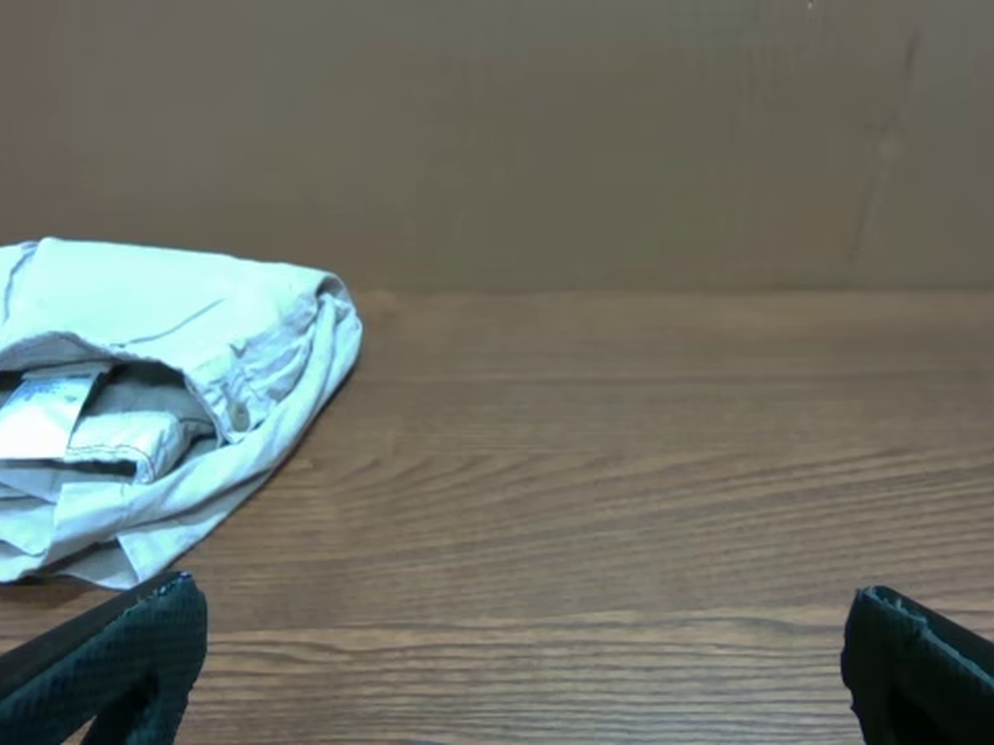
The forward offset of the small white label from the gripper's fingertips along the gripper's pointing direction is 214 mm.
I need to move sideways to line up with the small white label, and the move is 251 mm to the left.
